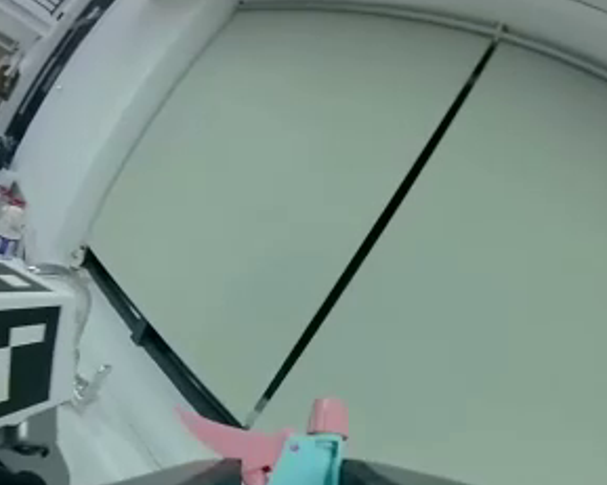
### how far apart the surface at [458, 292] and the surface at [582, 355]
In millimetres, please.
It's about 437 mm.

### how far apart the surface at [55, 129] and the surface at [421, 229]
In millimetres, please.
It's about 3184 mm.

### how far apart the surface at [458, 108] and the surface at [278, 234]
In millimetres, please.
It's about 879 mm.

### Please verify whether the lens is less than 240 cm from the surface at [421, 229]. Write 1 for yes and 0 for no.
1

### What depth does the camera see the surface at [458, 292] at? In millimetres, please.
Roughly 957 mm.

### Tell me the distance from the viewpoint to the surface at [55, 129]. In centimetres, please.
I'd say 247.5 cm.

